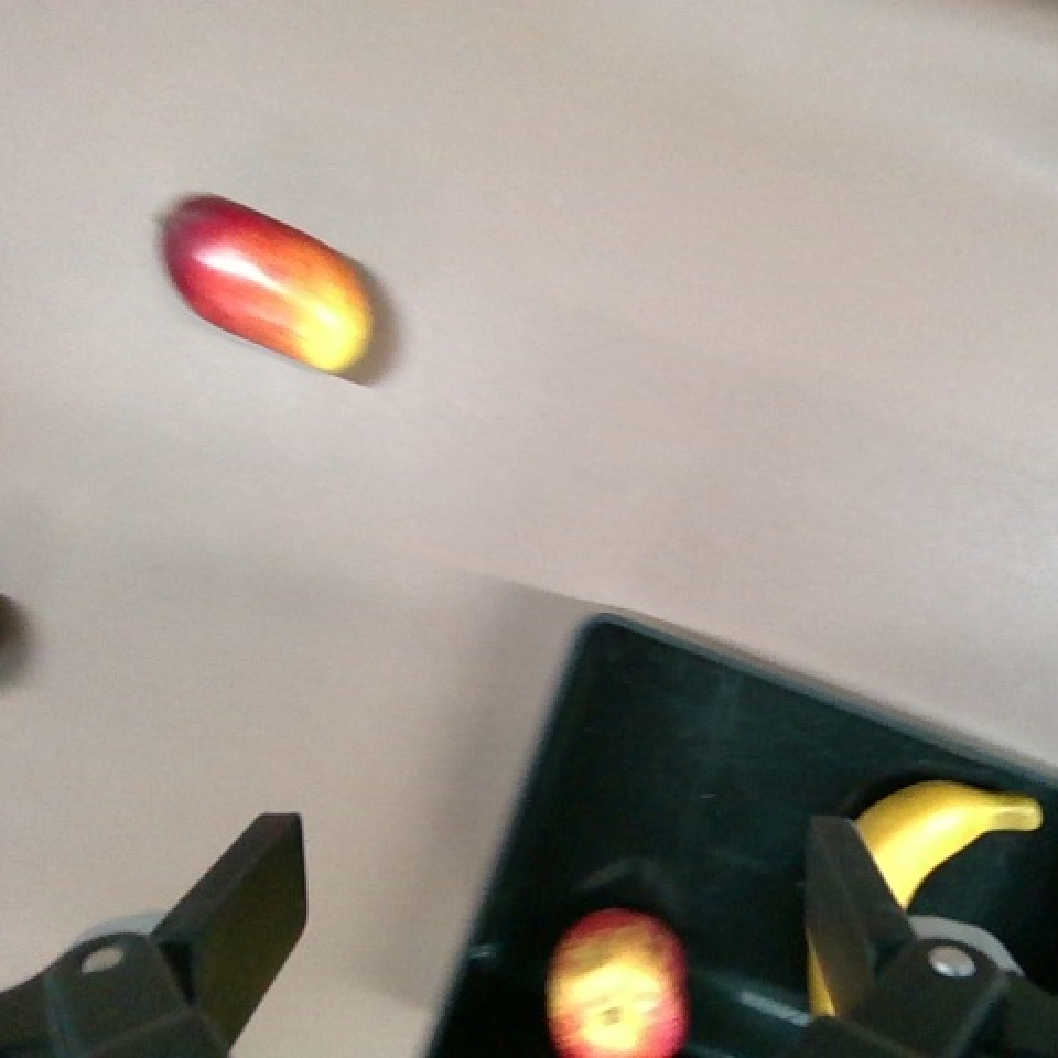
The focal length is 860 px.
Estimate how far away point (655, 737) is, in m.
0.472
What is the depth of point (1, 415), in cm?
49.4
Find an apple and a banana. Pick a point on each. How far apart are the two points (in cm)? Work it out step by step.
Apple: pixel (618, 1003), depth ≈ 40.9 cm
Banana: pixel (933, 821), depth ≈ 42.3 cm
Offset in the image plane ≈ 17.8 cm
Depth offset = 42.3 − 40.9 = 1.4 cm
Total distance = √(offset in the image plane² + depth offset²) = √(17.8² + 1.4²) = 17.9 cm
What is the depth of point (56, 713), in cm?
50.1
